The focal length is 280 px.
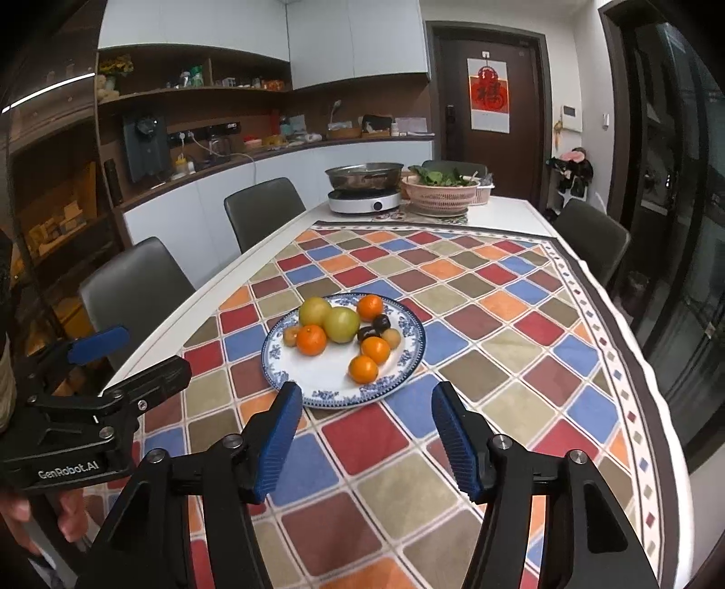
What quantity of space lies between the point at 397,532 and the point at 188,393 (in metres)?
0.306

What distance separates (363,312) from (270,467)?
31.8 cm

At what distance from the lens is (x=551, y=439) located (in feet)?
0.728

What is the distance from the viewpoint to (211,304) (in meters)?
0.489

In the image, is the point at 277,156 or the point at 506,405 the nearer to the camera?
the point at 506,405

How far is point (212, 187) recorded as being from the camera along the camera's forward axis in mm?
1035

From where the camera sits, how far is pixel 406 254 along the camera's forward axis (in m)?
0.585

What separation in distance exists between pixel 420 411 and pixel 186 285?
0.873 metres

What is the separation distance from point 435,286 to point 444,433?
395 mm

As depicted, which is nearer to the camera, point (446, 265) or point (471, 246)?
point (446, 265)

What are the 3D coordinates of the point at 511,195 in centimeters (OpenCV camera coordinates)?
(124.5, -99.8, 202.0)

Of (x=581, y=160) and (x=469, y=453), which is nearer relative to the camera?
(x=469, y=453)

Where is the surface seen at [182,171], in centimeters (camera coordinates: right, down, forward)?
(-99.4, -76.1, 112.2)

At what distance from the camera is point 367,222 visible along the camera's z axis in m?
0.784

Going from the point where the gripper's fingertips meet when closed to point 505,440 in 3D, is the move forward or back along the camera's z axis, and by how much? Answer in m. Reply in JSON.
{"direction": "back", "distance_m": 0.055}

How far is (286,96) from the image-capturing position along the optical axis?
1683mm

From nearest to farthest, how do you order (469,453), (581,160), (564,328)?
(469,453), (564,328), (581,160)

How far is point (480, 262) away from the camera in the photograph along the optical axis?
0.539 m

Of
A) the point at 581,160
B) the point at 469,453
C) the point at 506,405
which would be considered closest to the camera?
the point at 469,453

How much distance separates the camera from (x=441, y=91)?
1.642m

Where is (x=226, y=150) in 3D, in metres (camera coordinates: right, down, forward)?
(-0.856, -0.988, 1.344)

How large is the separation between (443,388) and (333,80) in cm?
215.6

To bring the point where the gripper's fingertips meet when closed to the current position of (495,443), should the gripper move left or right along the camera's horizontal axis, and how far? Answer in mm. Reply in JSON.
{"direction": "right", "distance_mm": 39}

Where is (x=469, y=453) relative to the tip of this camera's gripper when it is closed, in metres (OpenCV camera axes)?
(0.031, 0.007, -0.055)

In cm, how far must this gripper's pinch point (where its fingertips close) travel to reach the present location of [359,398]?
16.2

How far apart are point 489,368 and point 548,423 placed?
10.3 cm

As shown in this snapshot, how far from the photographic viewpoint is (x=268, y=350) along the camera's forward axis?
0.355m
